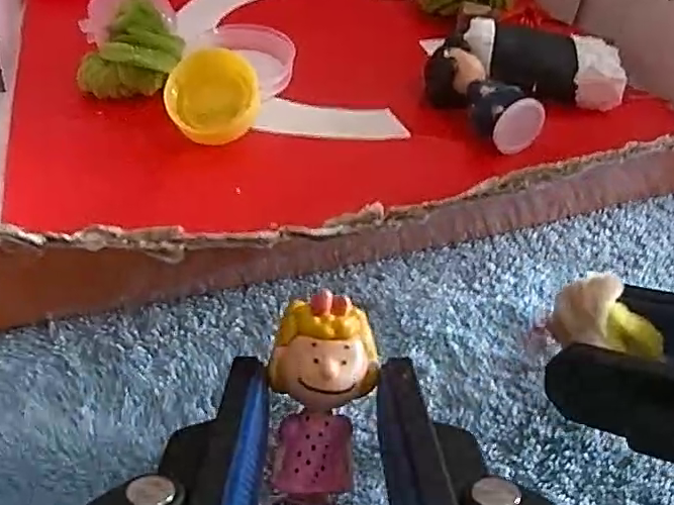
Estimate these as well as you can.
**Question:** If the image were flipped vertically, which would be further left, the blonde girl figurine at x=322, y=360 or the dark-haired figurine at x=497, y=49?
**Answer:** the blonde girl figurine

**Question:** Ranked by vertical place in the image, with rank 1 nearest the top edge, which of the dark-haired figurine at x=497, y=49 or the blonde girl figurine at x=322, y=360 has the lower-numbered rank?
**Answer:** the dark-haired figurine

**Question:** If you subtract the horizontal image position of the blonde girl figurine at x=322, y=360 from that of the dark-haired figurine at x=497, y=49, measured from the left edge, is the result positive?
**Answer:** yes

